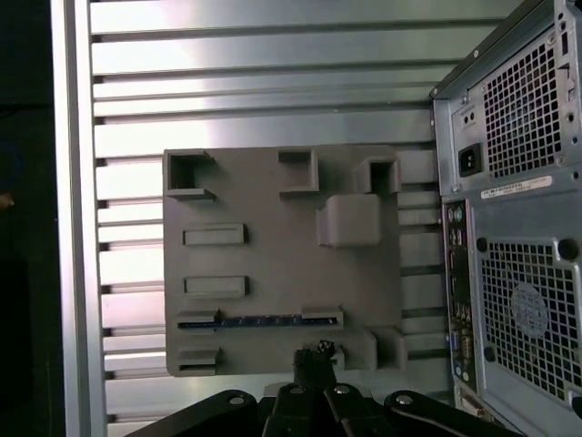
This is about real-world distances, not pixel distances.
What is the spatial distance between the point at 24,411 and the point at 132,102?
118.3cm

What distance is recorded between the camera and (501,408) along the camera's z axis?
0.254 m

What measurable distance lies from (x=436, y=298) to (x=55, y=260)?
113.2cm

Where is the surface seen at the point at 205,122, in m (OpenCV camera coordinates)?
(-0.079, -0.095, 0.339)

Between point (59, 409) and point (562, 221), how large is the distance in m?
1.329

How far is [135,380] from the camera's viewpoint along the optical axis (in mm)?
329

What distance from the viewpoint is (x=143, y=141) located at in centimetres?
33.7

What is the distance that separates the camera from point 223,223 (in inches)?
12.96

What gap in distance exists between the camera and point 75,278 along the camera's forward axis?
13.03 inches

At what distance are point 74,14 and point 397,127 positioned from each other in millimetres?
328

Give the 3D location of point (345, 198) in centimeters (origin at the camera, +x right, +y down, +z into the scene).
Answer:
(3.0, -1.4, 19.6)

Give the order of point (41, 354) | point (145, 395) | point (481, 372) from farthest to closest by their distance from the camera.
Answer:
point (41, 354) > point (145, 395) > point (481, 372)

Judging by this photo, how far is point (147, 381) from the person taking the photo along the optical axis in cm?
32.9

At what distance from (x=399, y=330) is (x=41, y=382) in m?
1.185

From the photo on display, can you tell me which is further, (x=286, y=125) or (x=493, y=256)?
(x=286, y=125)

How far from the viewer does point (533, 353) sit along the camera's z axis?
0.720ft

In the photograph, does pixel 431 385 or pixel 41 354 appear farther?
pixel 41 354

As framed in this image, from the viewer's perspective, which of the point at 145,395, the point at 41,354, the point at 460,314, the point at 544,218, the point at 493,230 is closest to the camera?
the point at 544,218

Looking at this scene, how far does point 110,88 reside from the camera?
339 millimetres

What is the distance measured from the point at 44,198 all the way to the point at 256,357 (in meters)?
1.073

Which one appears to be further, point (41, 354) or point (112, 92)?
point (41, 354)

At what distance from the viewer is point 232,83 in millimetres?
341

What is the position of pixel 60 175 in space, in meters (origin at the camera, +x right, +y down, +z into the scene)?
(-0.214, -0.045, 0.334)
